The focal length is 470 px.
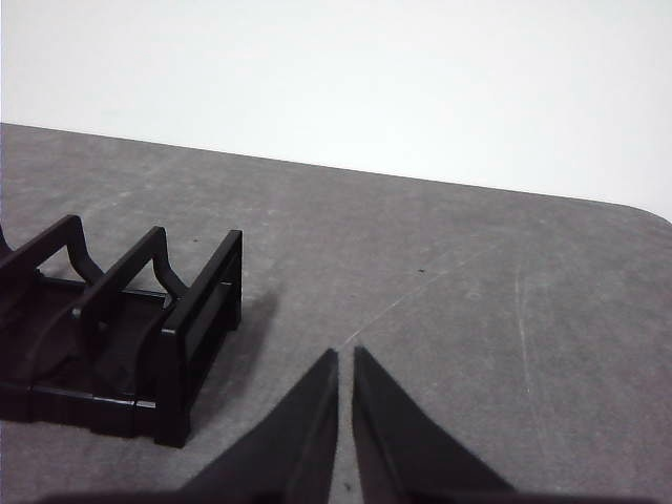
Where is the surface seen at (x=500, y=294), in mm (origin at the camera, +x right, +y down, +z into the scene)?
(147, 42, 448)

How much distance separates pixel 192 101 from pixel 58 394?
21.39 inches

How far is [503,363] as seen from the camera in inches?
14.03

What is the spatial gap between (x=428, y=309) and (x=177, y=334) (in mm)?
238

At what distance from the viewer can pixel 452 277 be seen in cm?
46.4

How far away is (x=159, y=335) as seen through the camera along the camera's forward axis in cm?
22.5

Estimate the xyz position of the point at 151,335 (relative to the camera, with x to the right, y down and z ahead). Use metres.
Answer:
(-0.120, 0.053, 0.297)

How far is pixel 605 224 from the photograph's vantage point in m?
0.654

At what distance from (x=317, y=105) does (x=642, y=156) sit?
0.482m

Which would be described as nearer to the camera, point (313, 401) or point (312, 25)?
point (313, 401)

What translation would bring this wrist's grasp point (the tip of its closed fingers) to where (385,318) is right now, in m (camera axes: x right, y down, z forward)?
(0.033, 0.027, 0.267)

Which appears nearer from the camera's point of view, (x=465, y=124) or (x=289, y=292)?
(x=289, y=292)

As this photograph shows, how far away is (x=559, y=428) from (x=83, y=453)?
280mm

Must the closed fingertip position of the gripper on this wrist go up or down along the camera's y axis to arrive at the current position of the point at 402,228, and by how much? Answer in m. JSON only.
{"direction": "up", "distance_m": 0.056}

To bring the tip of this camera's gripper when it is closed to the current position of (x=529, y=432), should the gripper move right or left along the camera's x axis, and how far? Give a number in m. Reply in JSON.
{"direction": "right", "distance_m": 0.116}

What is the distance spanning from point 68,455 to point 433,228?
429mm

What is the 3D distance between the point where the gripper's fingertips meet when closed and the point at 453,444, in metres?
0.050

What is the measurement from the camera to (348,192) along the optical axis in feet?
2.104

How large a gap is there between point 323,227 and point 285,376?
24.1 cm

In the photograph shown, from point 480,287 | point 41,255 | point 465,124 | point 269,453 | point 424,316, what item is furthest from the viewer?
point 465,124

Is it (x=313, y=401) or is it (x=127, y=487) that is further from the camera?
(x=127, y=487)

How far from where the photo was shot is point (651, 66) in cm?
64.2

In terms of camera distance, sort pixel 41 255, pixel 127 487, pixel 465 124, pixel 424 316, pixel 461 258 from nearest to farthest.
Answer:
1. pixel 127 487
2. pixel 41 255
3. pixel 424 316
4. pixel 461 258
5. pixel 465 124

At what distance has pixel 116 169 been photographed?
1.993 ft

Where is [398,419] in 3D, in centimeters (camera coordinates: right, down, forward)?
(1.0, 3.0, 8.4)

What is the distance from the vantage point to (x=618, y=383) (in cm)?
35.2

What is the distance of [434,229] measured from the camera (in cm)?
56.6
